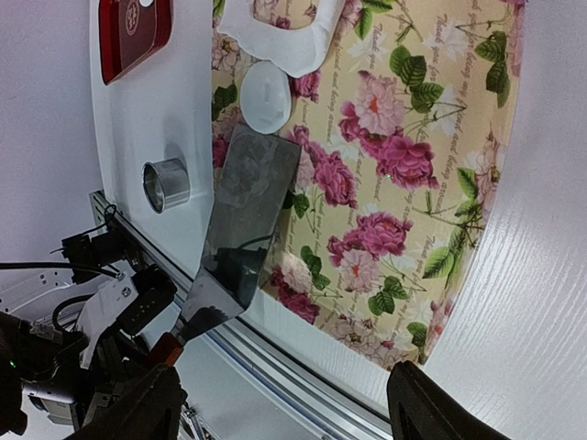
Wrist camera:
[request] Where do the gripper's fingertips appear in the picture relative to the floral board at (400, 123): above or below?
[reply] Below
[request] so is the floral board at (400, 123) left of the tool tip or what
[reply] Nope
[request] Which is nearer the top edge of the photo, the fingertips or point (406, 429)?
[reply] The fingertips
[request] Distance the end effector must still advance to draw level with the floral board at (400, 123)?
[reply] Roughly 4 inches
